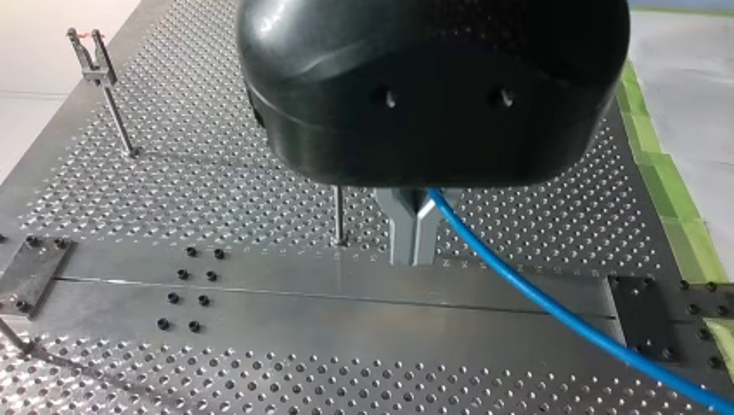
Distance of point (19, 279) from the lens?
539 mm.

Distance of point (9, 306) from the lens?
515 mm.

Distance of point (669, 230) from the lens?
616 mm.

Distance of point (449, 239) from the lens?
598 mm.

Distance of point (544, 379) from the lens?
488 mm.

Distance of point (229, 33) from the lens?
877 mm.

